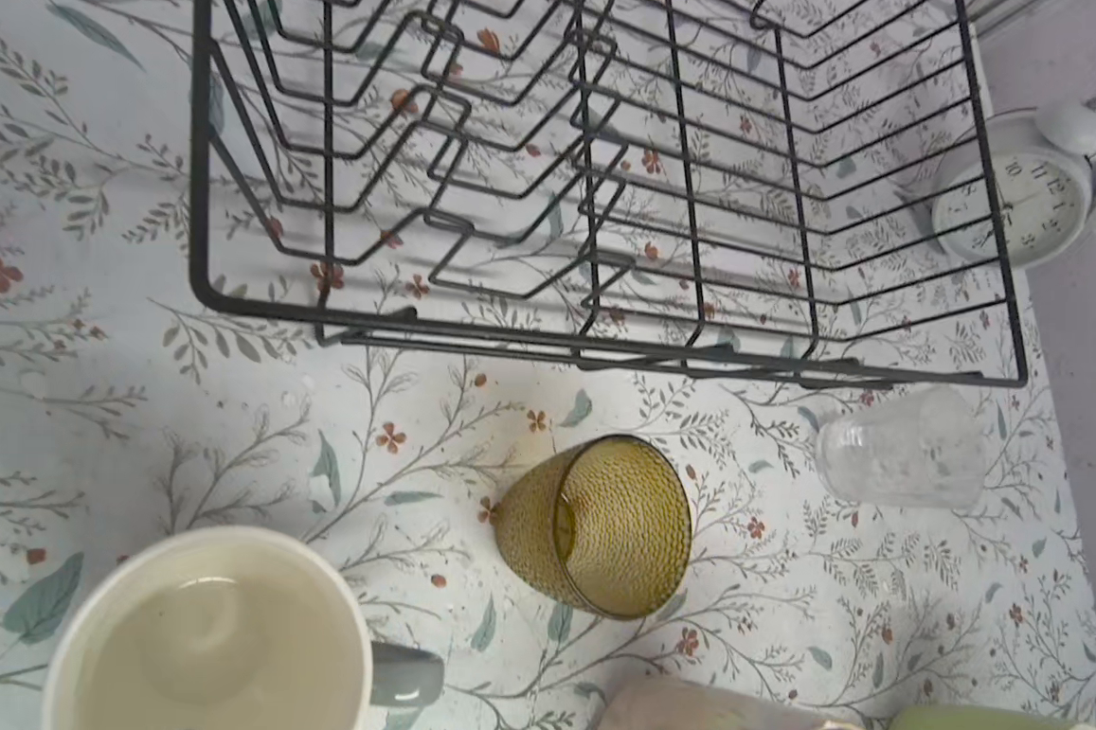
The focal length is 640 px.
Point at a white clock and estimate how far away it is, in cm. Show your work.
Pixel: (1066, 185)
Opposite edges: (1021, 109), (1074, 243)
Size in the image = √((1074 - 1021)² + (243 - 109)²) = 144 px
Real size ≈ 11.0 cm
Depth = focal length × real size / size in the image = 640 × 11.0 / 144 = 48.9 cm
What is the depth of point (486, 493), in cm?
31.7
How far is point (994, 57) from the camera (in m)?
0.719
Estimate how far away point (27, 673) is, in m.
0.226
